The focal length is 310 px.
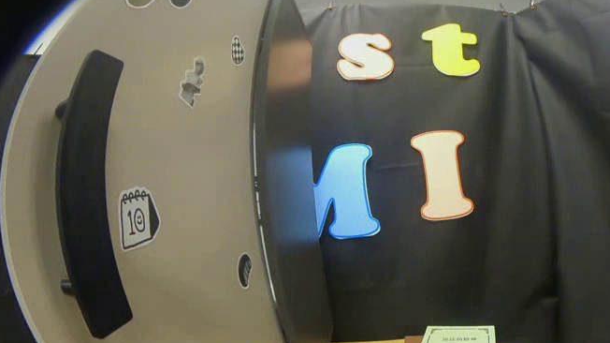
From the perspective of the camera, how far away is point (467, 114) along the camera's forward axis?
808 millimetres

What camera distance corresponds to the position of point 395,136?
85.6cm

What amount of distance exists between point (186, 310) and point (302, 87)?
54.0 centimetres

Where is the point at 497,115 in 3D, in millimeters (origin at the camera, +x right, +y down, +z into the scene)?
(564, -226, 777)

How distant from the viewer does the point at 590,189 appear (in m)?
0.47

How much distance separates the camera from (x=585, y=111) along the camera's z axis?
511 millimetres

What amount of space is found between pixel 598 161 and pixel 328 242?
0.78m

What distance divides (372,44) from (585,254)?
0.97 metres

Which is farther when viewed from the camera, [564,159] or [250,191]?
[564,159]

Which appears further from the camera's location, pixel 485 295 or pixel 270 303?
pixel 485 295

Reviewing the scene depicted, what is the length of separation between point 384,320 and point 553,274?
0.53 m

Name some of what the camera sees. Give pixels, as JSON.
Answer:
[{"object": "door", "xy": [186, 201]}]

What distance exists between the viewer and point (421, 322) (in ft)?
2.39

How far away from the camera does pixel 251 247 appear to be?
1.169 ft

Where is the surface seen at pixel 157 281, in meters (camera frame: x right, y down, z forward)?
(-0.120, 0.081, 0.197)

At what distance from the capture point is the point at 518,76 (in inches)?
29.56

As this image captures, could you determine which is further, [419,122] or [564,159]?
[419,122]

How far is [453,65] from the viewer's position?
0.86m
